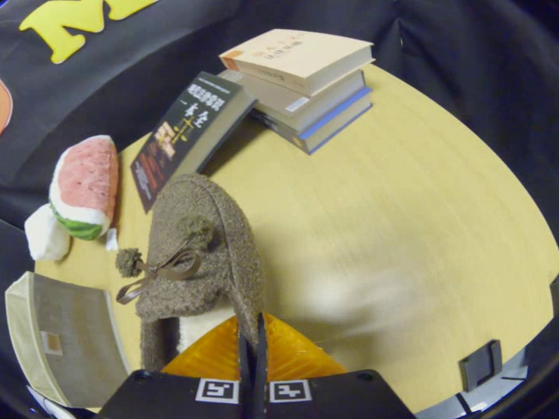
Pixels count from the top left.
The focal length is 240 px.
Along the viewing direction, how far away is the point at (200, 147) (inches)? About 13 in from the camera.
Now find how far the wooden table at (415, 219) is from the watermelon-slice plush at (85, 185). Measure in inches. About 22 in, straight-line.
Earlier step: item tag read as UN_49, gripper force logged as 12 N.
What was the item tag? The item tag was UN_49.
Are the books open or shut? The books are shut.
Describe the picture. A gripper with orange fingers holds a fuzzy brown knitted item over a light wooden table with books, a watermelon-slice plush and a grey fabric bin.
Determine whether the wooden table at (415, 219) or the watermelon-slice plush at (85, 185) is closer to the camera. It looks like the wooden table is nearer.
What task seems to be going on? The gripper seems to be picking up or moving a fuzzy brown knitted item on the table.
